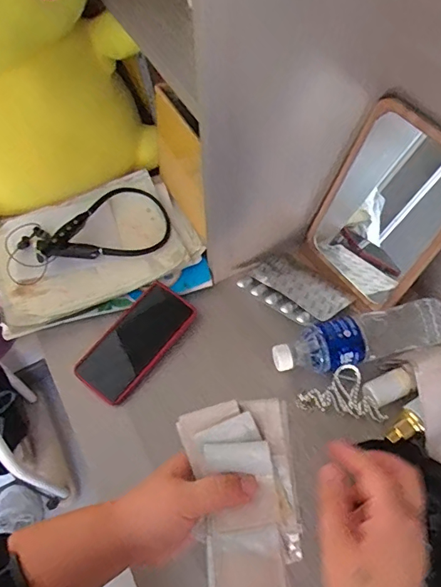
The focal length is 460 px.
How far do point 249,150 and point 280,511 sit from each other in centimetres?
36.1

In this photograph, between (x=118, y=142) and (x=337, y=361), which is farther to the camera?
(x=118, y=142)

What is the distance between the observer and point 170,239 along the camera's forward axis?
0.666 metres

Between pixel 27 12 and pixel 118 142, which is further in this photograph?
pixel 118 142

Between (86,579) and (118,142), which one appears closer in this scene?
(86,579)

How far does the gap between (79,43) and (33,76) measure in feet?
0.218

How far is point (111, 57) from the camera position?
1.974 ft

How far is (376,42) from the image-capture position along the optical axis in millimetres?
463

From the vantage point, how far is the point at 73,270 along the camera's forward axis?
0.643m

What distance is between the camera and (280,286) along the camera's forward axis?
2.071 ft

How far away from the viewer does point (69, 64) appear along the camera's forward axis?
56.6 cm

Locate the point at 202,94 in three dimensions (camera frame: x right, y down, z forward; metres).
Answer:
(-0.016, -0.181, 0.427)

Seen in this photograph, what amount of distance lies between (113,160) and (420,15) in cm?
45.3

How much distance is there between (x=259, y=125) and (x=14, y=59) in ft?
0.905

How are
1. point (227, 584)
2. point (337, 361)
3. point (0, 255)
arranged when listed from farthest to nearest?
point (0, 255) → point (337, 361) → point (227, 584)

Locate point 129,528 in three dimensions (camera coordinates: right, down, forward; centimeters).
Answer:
(-6.9, 17.7, 34.6)

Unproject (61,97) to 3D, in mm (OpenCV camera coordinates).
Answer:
(-200, -247, 597)

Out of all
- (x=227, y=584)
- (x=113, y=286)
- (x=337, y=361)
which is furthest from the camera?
(x=113, y=286)

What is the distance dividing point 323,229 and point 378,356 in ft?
0.813

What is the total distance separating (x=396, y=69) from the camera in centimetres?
49.3

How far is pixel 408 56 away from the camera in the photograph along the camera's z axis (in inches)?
18.93

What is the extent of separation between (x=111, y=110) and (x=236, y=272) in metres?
0.285

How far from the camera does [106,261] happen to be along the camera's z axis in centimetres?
65.1
